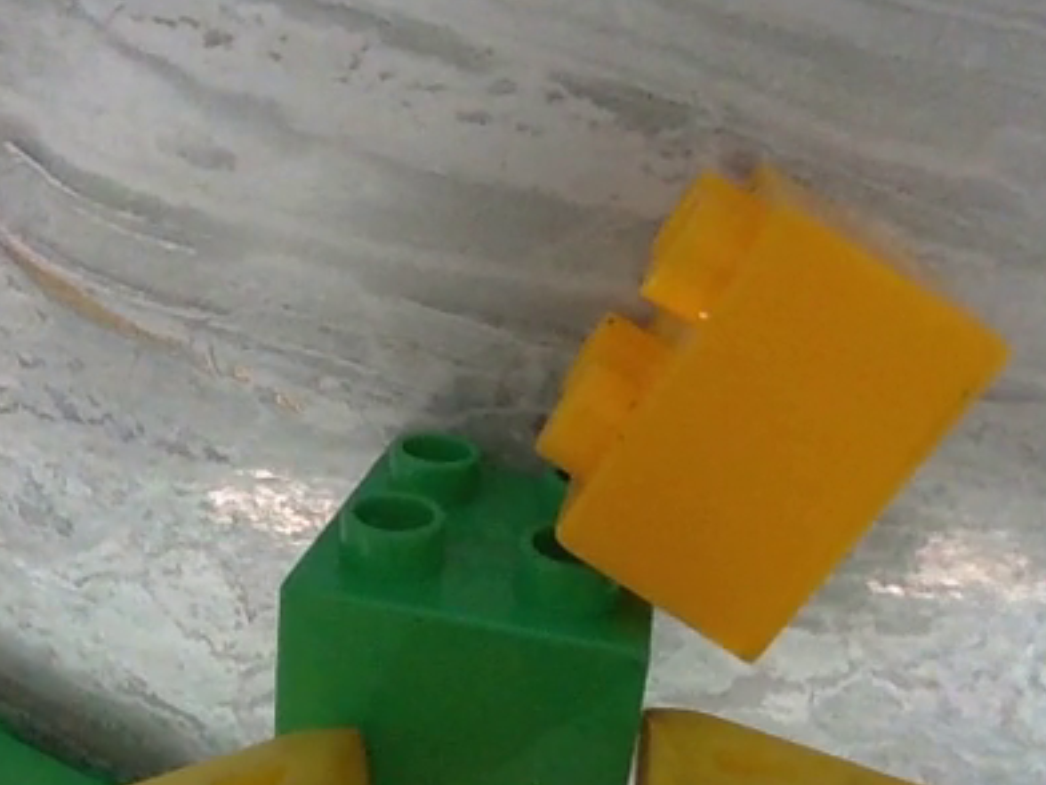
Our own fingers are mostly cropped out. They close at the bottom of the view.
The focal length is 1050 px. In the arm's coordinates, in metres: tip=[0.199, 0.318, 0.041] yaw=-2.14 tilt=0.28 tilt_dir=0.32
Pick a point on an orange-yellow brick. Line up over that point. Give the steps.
Orange-yellow brick: at (735, 439)
Spot straight below the gripper: (503, 767)
Offset right in the image ≈ 0.019 m
Offset up in the image ≈ 0.033 m
Image right, in the arm's axes = (cos(yaw), sin(yaw)) = (cos(-2.14), sin(-2.14)) = (-0.539, -0.842)
Image up, in the arm's axes = (-sin(yaw), cos(yaw)) = (0.842, -0.539)
Move = offset right × image right + offset up × image up = 0.019 × (-0.539, -0.842) + 0.033 × (0.842, -0.539) = (0.018, -0.034) m
New position = tip + move = (0.199, 0.318) + (0.018, -0.034) = (0.217, 0.284) m
Length of the move = √(0.018² + (-0.034)²) = 0.038 m
Lined up already (within 0.02 m)? 0.038 ≥ 0.02, so no
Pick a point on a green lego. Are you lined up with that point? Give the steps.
Green lego: at (444, 631)
Spot straight below the gripper: (503, 767)
Offset right in the image ≈ -0.003 m
Offset up in the image ≈ 0.016 m
Image right, in the arm's axes = (cos(yaw), sin(yaw)) = (cos(-2.14), sin(-2.14)) = (-0.539, -0.842)
Image up, in the arm's axes = (-sin(yaw), cos(yaw)) = (0.842, -0.539)
Move = offset right × image right + offset up × image up = -0.003 × (-0.539, -0.842) + 0.016 × (0.842, -0.539) = (0.015, -0.006) m
New position = tip + move = (0.199, 0.318) + (0.015, -0.006) = (0.214, 0.312) m
Length of the move = √(0.015² + (-0.006)²) = 0.016 m
Lined up (within 0.02 m)? 0.016 < 0.02, so yes
